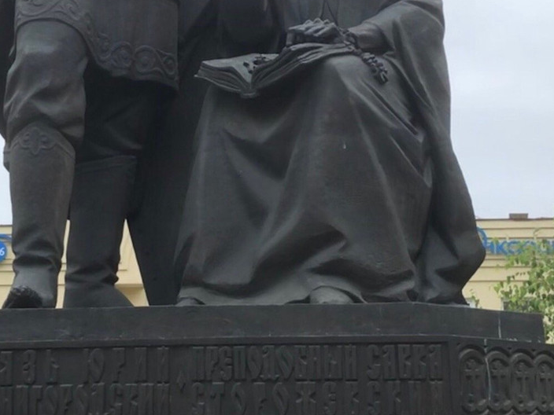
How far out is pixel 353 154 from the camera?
12.8 feet

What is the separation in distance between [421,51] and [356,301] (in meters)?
1.04

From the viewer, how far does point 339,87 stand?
12.9 ft

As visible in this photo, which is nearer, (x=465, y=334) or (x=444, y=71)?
(x=465, y=334)

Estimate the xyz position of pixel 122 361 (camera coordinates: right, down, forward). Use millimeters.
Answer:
(-429, 427, 3436)

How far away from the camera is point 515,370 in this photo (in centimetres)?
354

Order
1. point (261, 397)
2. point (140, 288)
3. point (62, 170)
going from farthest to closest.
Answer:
point (140, 288), point (62, 170), point (261, 397)

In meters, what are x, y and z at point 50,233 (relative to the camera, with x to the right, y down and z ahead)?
(-0.72, 0.08, 3.95)

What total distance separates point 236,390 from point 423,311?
59 centimetres

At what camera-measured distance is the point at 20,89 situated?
4003 mm

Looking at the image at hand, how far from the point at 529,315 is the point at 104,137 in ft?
5.30

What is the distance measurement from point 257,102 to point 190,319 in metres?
0.89

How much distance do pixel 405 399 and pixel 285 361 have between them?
1.11 feet

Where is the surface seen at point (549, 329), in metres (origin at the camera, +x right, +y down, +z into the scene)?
(2.91, 1.31, 13.43)

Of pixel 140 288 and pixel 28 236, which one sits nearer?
pixel 28 236

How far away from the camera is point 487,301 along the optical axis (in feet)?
70.9

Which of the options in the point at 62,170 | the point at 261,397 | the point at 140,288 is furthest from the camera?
the point at 140,288

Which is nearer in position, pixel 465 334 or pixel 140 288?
pixel 465 334

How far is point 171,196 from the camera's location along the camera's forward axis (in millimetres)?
4656

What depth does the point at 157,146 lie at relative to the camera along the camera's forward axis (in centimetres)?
470

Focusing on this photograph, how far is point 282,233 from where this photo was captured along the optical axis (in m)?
3.90

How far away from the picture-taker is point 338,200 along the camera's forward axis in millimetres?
3867

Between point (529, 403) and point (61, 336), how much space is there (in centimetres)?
136
